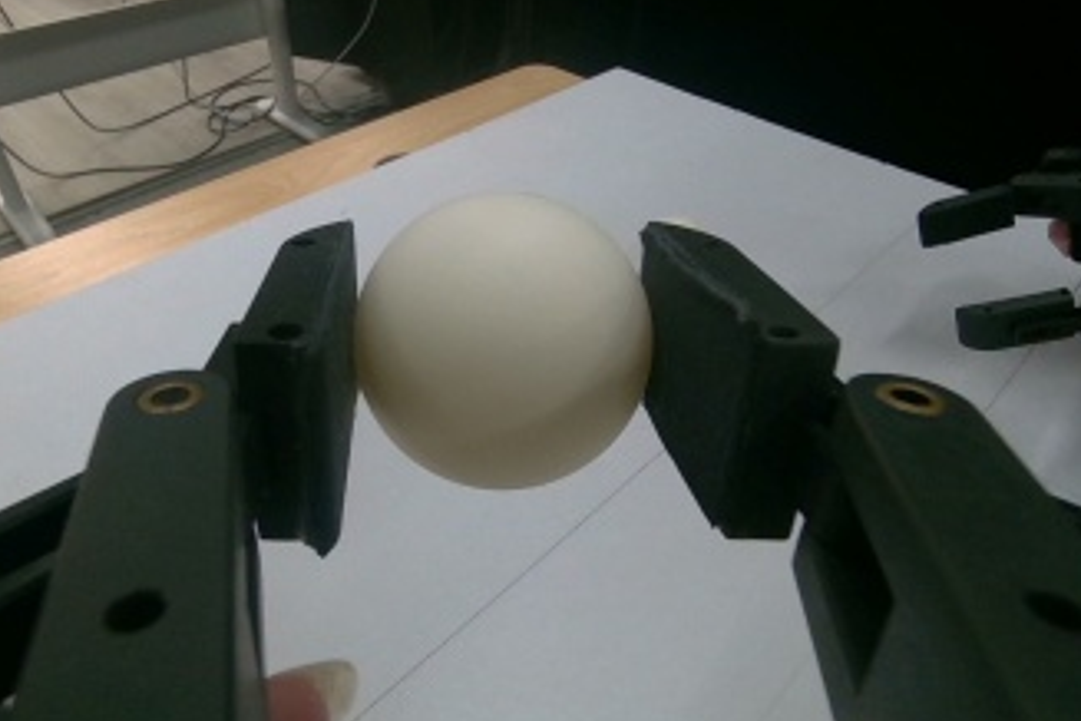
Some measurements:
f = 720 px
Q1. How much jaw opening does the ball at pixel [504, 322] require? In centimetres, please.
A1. 4.3

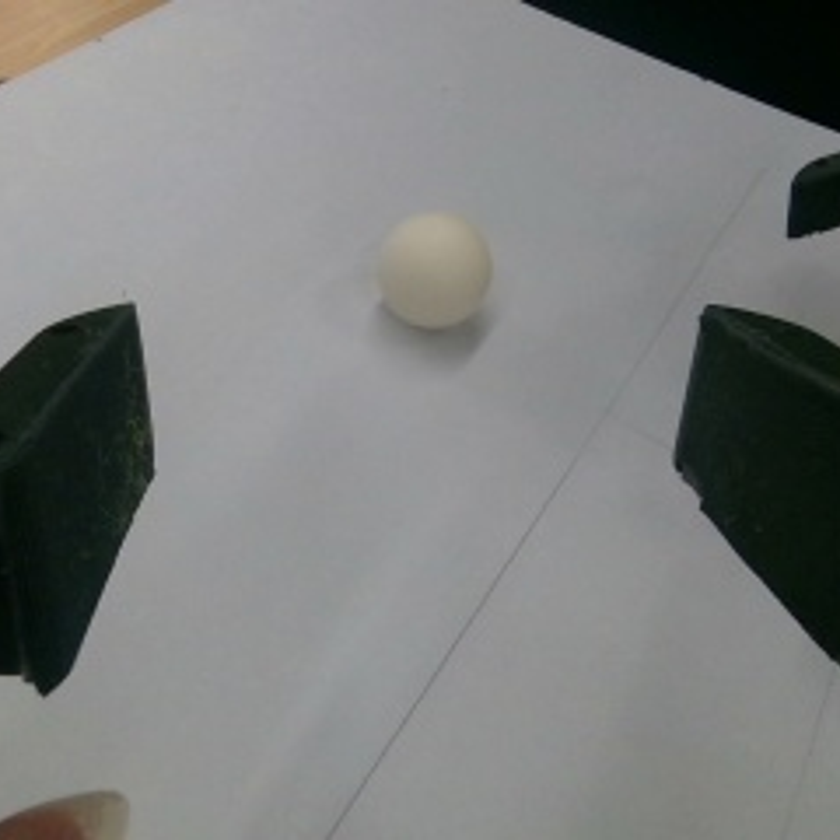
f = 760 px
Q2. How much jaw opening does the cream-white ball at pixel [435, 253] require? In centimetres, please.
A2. 3.8

